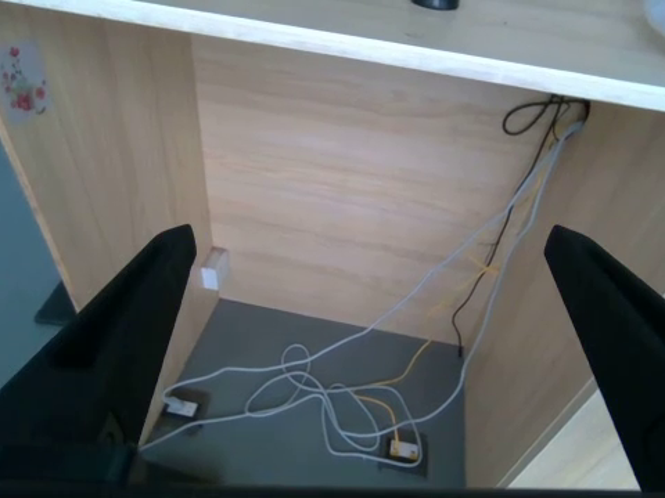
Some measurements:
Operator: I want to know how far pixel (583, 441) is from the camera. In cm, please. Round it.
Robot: 71 cm
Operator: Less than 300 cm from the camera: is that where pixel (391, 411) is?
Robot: Yep
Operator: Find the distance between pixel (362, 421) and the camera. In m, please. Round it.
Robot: 1.13 m
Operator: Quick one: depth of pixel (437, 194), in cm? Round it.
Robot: 101 cm
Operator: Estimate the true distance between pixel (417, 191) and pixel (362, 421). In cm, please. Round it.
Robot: 57 cm
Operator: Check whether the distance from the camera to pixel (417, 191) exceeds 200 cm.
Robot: Nope
